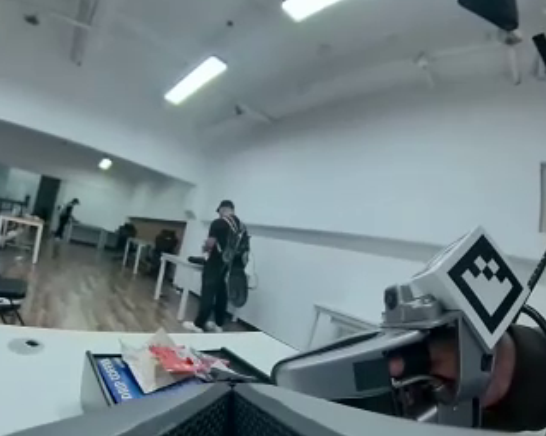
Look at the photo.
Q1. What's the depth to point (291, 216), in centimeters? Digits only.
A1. 321.5

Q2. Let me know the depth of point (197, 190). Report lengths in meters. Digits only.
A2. 4.895

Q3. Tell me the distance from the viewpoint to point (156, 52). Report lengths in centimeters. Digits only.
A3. 298.4

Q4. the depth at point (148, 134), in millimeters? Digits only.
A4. 4049

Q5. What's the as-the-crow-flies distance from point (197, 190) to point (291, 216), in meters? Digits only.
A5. 2.428

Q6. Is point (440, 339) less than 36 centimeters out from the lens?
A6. Yes.

